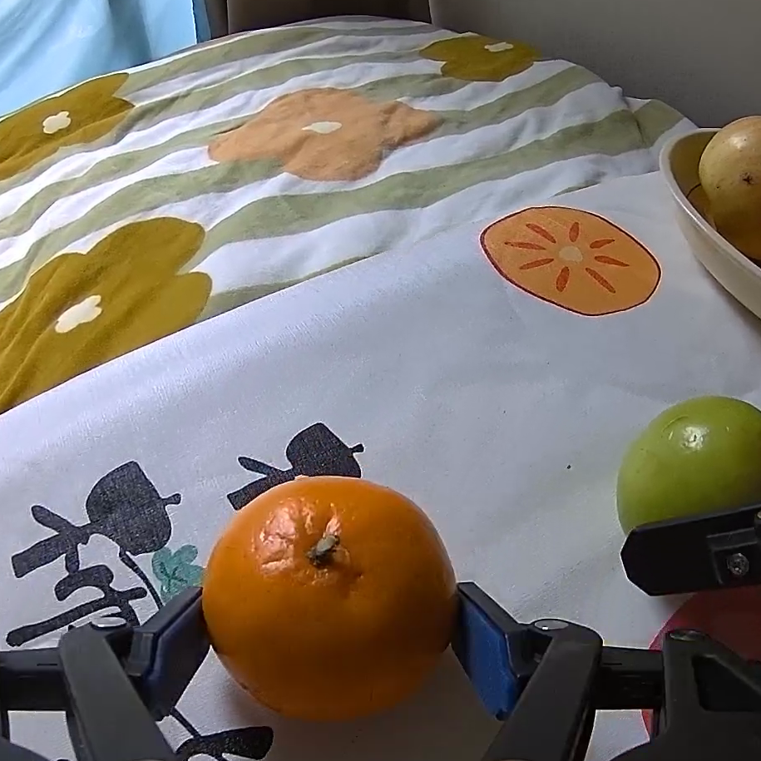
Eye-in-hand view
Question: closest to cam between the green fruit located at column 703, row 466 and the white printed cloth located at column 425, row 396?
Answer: Closer: the green fruit

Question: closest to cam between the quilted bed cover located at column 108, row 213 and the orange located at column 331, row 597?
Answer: Closer: the orange

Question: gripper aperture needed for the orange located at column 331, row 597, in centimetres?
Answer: It's about 5 centimetres across.

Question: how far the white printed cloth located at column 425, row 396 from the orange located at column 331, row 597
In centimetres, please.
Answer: Around 11 centimetres.

